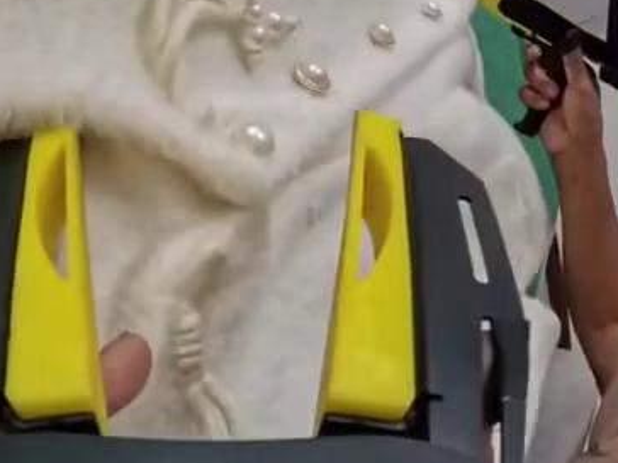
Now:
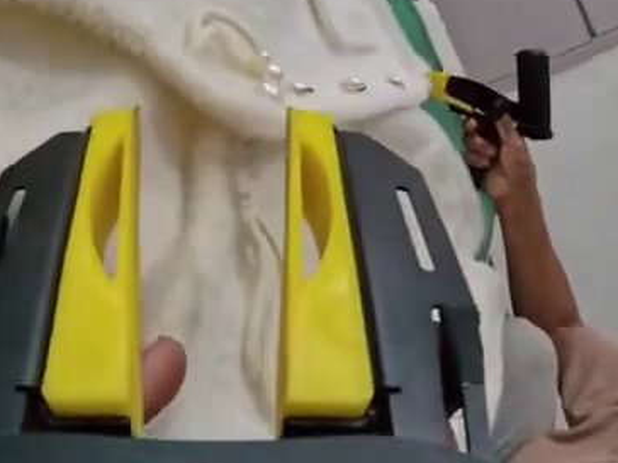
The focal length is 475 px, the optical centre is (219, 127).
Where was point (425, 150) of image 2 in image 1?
[491, 168]
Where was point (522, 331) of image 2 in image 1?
[570, 369]
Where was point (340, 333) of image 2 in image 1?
moved
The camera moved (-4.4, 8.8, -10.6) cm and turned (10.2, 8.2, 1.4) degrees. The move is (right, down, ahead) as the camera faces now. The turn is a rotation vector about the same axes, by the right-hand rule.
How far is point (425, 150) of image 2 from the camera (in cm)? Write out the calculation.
Same point in image 1: (491, 168)
Lens distortion: too large to triangulate
Depth ≈ 56.4 cm
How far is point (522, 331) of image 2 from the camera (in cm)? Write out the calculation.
Same point in image 1: (570, 369)
Lens distortion: too large to triangulate
Depth ≈ 56.2 cm
